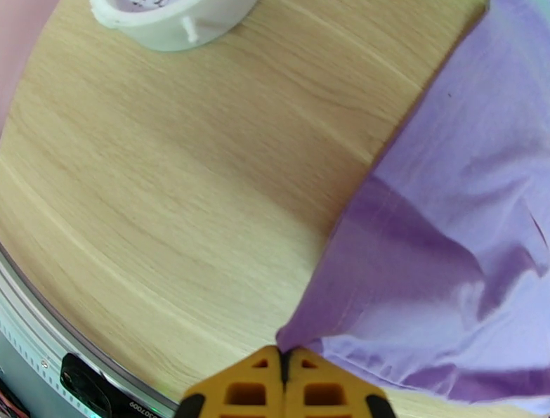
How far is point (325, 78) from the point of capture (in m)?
0.131

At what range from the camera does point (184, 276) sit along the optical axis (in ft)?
0.525

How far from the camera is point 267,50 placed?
0.130 m

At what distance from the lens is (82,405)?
0.687ft

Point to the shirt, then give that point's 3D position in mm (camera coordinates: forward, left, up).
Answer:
[453,225], at (140, -98, -9)

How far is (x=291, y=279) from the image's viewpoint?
0.155 m

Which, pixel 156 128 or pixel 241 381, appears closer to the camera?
pixel 241 381

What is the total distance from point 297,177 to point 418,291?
9.2 cm

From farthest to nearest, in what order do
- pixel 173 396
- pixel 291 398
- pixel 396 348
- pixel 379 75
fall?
pixel 173 396 → pixel 396 348 → pixel 379 75 → pixel 291 398

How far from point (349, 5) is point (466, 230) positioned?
138mm

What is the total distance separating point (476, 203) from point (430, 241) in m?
0.036

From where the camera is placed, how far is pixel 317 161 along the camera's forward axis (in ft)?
0.462

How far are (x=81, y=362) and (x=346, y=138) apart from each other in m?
0.283

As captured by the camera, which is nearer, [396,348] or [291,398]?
[291,398]

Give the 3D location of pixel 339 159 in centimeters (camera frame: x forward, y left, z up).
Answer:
(14.0, -3.1, 2.4)

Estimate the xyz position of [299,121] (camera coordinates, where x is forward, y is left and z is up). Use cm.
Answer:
(13.7, -1.2, 4.2)

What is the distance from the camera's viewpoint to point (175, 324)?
0.168 metres

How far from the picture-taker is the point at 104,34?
0.429 feet
